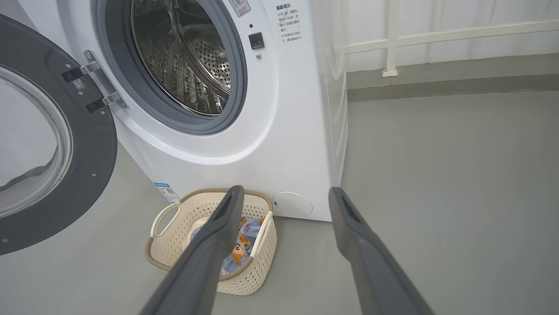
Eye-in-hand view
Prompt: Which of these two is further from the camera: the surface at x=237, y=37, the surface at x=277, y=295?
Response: the surface at x=277, y=295

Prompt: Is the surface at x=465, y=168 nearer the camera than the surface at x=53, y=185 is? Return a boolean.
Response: false

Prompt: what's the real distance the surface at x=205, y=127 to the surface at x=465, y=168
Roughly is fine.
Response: approximately 713 mm

